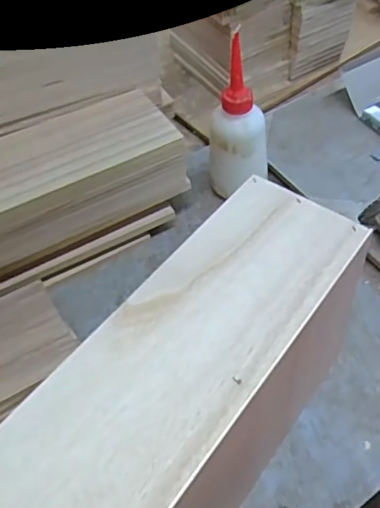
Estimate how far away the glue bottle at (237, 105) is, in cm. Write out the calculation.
Edges: (233, 33), (239, 187)
Real size ≈ 15.4 cm
Size in the image = √((239 − 233)² + (187 − 33)²) = 154 px
Focal length ≈ 530 px
Distance from the camera = focal length × real size ÷ size in the image = 530 × 15.4 ÷ 154 = 53.0 cm
